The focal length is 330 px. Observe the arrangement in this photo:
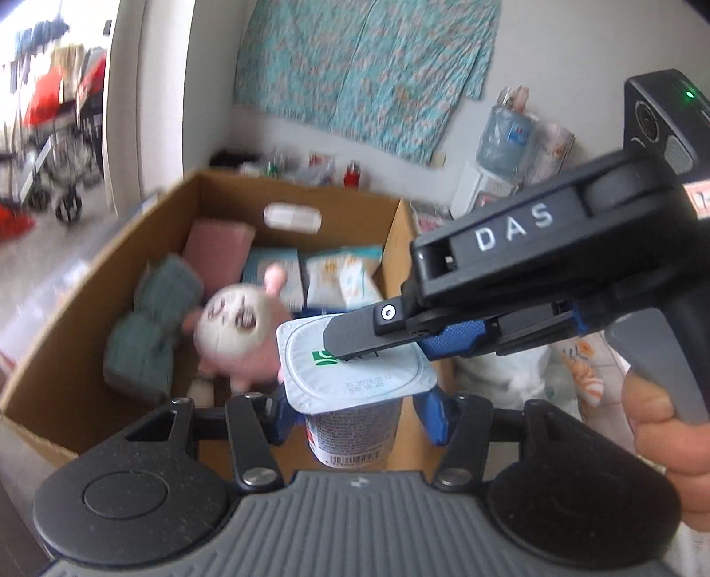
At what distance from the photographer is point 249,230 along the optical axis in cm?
39.2

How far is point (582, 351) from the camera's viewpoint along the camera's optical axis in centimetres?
46.2

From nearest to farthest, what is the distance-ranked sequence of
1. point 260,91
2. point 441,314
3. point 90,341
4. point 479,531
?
point 479,531 < point 441,314 < point 90,341 < point 260,91

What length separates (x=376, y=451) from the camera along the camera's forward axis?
5.79 inches

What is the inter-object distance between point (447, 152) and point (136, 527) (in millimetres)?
1994

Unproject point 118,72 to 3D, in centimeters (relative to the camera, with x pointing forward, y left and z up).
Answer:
(85.9, 100.6, 96.8)

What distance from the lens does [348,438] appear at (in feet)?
0.446

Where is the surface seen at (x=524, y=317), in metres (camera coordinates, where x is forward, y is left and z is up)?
(0.149, -0.082, -0.007)

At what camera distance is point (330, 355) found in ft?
0.445

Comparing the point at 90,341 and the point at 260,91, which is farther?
the point at 260,91

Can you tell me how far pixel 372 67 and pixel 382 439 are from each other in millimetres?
1849

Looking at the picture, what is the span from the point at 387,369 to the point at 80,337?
0.761 ft

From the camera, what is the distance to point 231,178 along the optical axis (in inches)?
15.27

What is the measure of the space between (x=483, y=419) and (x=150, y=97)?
1.680 m

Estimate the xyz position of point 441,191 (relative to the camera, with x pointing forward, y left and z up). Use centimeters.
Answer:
(189.6, -50.5, 67.5)

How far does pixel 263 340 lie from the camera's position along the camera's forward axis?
0.851 ft

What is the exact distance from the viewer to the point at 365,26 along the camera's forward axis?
1.297 m

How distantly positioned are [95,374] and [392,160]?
186.4 cm

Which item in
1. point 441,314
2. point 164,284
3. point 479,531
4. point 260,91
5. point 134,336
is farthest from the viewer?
point 260,91

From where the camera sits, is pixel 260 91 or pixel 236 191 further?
pixel 260 91

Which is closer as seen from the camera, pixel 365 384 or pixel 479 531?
pixel 479 531

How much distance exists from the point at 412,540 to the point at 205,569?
0.034 metres

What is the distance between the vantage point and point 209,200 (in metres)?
0.401
